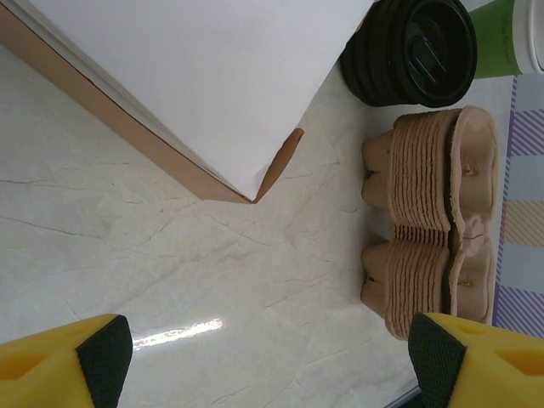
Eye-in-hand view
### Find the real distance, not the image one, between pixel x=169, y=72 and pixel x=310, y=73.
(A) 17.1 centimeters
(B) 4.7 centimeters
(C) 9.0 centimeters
C

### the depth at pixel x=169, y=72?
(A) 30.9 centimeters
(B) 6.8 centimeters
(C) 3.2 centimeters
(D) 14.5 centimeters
D

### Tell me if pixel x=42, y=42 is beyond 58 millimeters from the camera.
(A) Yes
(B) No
A

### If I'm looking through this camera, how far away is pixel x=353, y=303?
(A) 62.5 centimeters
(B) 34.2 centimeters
B

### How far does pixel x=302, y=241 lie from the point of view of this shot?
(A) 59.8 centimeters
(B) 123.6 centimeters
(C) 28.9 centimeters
C

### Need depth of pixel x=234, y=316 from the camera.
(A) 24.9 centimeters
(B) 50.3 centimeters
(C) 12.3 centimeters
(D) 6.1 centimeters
A

